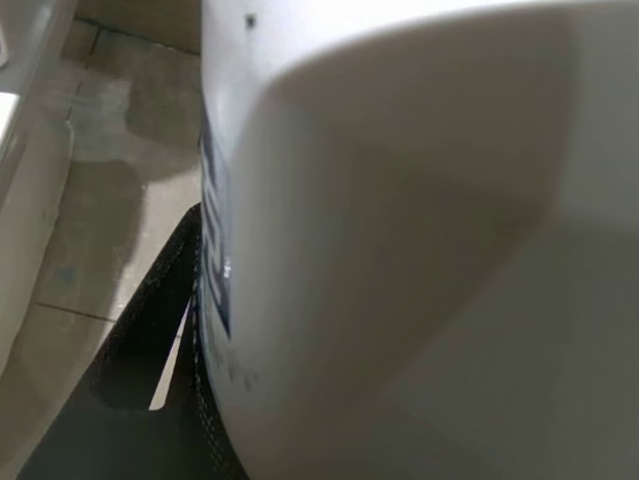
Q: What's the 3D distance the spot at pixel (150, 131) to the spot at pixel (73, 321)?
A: 270 mm.
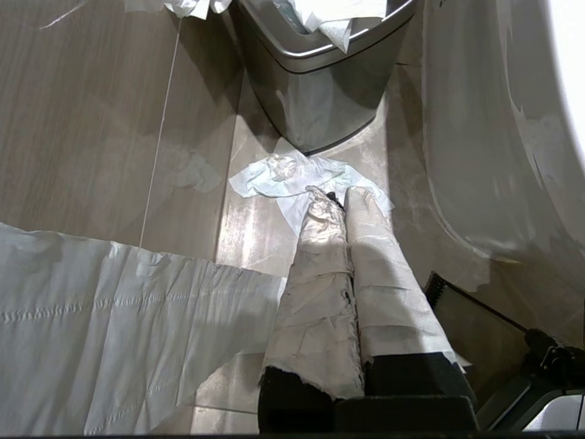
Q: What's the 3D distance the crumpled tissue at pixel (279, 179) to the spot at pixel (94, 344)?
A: 522 mm.
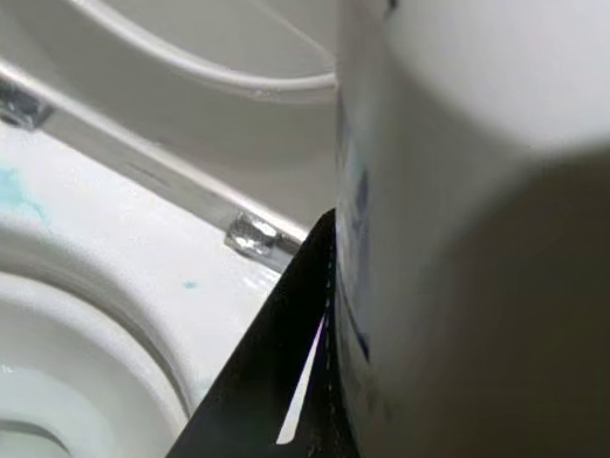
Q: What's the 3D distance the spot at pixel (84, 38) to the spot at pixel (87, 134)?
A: 67 mm.
